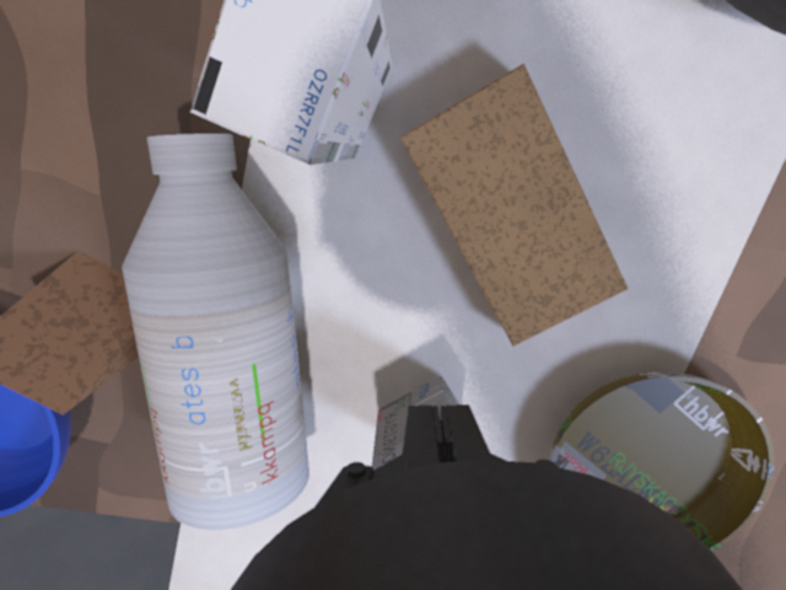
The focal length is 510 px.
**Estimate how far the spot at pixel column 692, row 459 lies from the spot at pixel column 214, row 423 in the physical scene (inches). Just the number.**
9.0

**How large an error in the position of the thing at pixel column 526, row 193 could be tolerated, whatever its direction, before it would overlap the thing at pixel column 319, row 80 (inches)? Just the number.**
0.6

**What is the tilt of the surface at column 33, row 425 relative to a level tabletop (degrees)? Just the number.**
0

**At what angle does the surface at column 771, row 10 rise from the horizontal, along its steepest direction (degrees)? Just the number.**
82

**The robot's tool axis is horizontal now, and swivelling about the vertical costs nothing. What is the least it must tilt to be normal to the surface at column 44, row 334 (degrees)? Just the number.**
31

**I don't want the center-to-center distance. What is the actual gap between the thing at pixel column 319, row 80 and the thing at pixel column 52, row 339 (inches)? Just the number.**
3.9

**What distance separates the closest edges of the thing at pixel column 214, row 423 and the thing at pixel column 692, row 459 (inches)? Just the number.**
4.4

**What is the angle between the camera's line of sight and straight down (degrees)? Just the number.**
16

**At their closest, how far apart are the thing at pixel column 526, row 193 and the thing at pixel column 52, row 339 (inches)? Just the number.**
5.2

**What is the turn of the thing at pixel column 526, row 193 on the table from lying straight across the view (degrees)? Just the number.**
60

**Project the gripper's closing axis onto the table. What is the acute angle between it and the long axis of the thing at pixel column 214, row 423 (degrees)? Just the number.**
89

